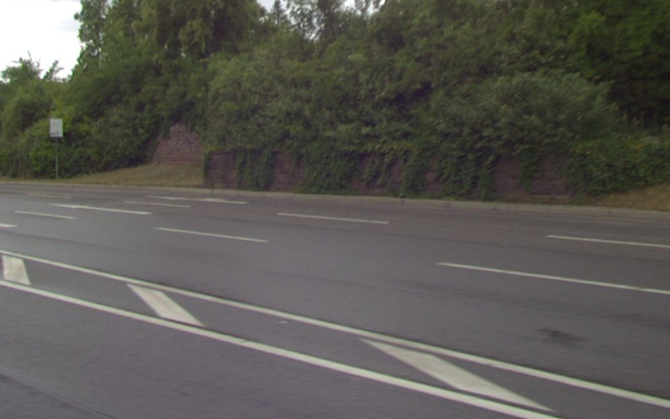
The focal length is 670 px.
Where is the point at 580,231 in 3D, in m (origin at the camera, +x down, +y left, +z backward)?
(0.35, -4.31, -12.46)

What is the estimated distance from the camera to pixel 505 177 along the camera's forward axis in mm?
15979

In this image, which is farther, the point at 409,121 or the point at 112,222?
the point at 409,121

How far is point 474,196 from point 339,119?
4544mm

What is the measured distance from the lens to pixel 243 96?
72.0 feet

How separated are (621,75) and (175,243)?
1091cm

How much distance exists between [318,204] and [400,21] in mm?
5827

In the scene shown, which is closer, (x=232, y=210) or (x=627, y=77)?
(x=627, y=77)

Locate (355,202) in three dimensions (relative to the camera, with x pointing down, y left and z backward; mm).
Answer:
(-203, -520, -17841)

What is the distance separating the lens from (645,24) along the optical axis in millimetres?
15856

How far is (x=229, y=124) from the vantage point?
2250cm

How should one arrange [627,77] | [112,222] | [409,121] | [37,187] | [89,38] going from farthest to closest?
[89,38]
[37,187]
[409,121]
[627,77]
[112,222]

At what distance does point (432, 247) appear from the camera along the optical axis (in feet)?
35.7

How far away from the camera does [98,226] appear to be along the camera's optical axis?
45.9 ft

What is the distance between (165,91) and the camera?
105 feet

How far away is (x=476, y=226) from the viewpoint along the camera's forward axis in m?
13.5

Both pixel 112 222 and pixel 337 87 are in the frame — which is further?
pixel 337 87

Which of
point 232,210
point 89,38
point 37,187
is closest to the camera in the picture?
point 232,210

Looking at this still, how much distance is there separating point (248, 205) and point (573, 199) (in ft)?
28.2

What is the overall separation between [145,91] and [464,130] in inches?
792

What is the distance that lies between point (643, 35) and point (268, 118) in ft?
34.4

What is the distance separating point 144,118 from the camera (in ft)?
101

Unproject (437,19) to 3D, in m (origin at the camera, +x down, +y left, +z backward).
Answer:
(-5.29, -2.93, -19.21)
